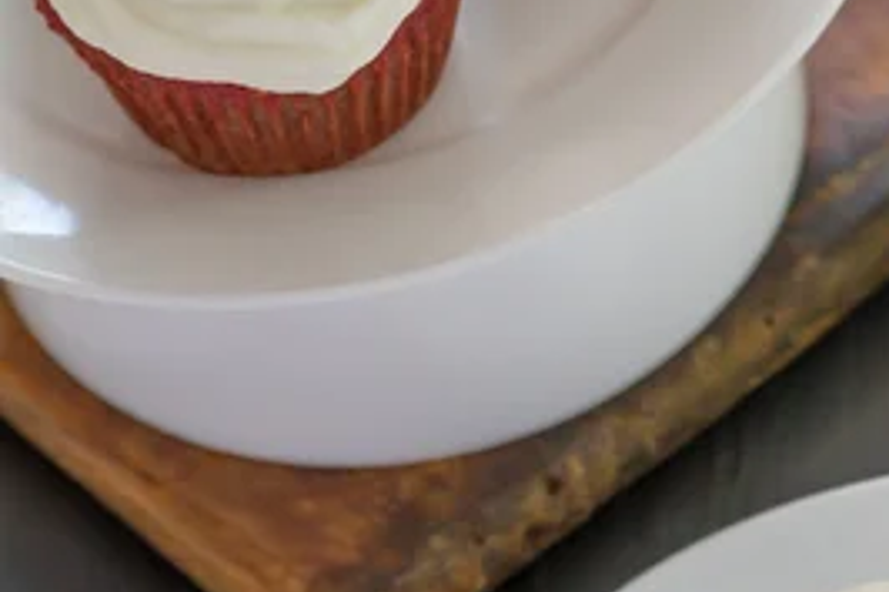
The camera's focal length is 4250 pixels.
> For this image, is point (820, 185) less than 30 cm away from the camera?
no
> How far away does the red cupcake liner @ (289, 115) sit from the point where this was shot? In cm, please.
70.3
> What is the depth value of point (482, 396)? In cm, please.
75.0
